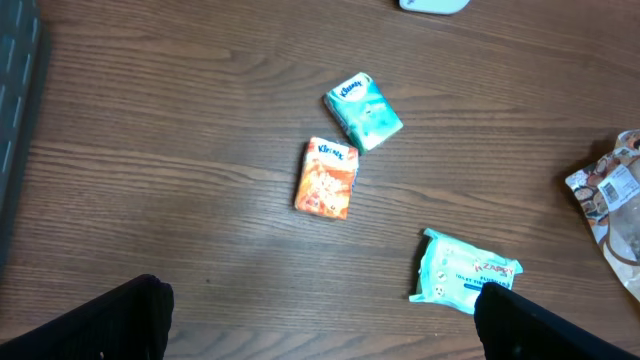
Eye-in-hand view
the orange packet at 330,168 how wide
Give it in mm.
Around 52 mm across.
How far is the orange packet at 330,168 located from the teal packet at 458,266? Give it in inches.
About 6.8 in.
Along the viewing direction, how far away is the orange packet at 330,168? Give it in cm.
Depth: 31.9 cm.
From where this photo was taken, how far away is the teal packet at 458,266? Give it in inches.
Roughly 13.5 in from the viewpoint.
